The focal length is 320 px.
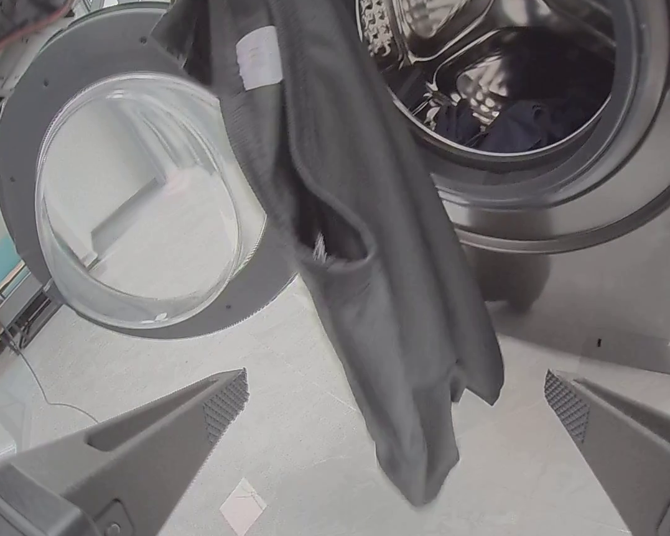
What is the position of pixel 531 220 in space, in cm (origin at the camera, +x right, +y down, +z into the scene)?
(20.7, -4.6, 30.1)

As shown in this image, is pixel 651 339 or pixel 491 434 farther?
pixel 491 434

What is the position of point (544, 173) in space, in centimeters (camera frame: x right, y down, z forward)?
(21.3, -9.2, 27.7)

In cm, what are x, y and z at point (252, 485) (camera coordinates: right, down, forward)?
(-16.0, 40.5, 55.6)

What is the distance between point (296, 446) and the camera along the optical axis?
575mm

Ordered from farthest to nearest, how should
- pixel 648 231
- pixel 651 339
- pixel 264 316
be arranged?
1. pixel 264 316
2. pixel 651 339
3. pixel 648 231

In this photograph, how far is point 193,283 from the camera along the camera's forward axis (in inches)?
17.63

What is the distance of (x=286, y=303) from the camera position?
885 mm

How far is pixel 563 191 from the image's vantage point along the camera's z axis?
24.7 cm

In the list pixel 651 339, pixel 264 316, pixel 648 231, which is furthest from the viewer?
pixel 264 316

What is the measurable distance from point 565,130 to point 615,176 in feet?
0.465

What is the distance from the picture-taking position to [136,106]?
308 mm

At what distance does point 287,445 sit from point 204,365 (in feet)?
1.262

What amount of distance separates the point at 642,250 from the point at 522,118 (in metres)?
0.209

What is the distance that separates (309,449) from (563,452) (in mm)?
409

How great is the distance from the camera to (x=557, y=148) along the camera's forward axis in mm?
275

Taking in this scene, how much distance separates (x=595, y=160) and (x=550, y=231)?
104 mm

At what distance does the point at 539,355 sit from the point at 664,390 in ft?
0.663

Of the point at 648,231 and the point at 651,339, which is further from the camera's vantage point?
the point at 651,339

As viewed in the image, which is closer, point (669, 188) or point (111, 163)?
point (669, 188)

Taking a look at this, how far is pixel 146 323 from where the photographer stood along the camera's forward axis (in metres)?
0.390

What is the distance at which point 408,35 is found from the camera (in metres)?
0.492

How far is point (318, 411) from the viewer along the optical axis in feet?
1.990
